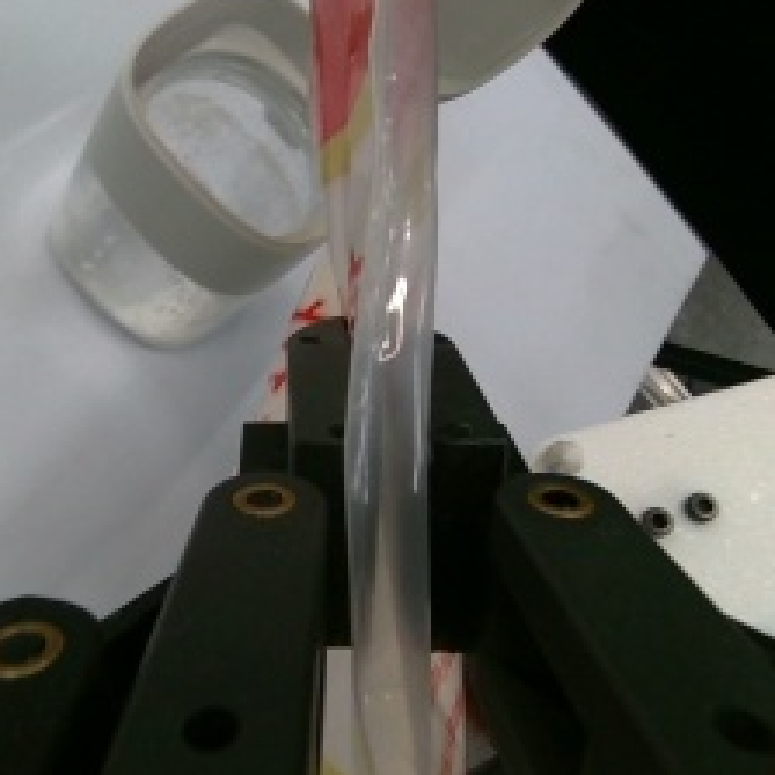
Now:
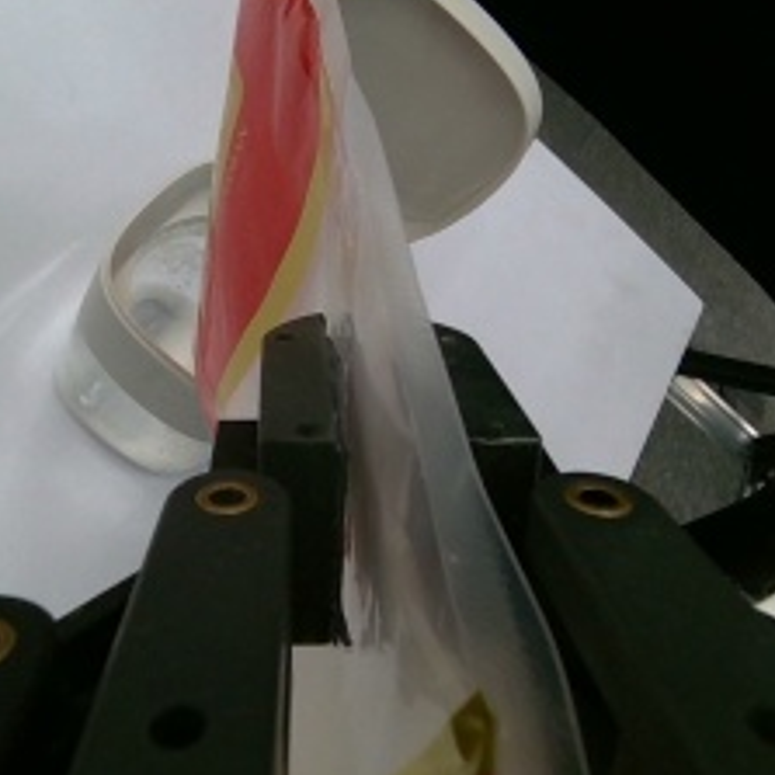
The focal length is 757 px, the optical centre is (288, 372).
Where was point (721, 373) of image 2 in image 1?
[692, 365]
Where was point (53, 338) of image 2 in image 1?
[52, 193]
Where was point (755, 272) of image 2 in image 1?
[734, 267]
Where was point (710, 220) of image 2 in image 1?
[696, 210]
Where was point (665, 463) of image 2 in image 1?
hidden
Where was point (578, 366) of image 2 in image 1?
[581, 297]
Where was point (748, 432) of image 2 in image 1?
hidden
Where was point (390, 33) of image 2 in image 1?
out of view
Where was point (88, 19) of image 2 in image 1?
out of view
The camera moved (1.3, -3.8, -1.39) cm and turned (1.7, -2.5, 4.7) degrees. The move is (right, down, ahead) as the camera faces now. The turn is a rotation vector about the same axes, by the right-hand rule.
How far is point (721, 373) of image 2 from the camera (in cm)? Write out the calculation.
Same point in image 1: (692, 365)
Lens distortion: small
Without the rotation = (692, 365) rotated by (-1.7, 2.5, -4.7) degrees = (734, 352)
Shift in y = 352 − 373 = -21 px
Pixels from centre = 352 − 372 = -20 px
Depth = (focal length × move down − pixels from centre × move ahead) ÷ shift = (757 × (-3.8) − (-20) × (-1.39)) ÷ (-21) = (-2876.6 − 27.8) ÷ (-21) = -2904.4 ÷ (-21) = 138.3 cm
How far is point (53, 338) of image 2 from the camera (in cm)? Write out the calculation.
Same point in image 1: (52, 193)
Lens distortion: small
Without the rotation = (52, 193) rotated by (-1.7, 2.5, -4.7) degrees = (76, 237)
Shift in y = 237 − 338 = -101 px
Pixels from centre = 237 − 372 = -135 px
Depth = (focal length × move down − pixels from centre × move ahead) ÷ shift = (757 × (-3.8) − (-135) × (-1.39)) ÷ (-101) = (-2876.6 − 187.65) ÷ (-101) = -3064.25 ÷ (-101) = 30.3 cm
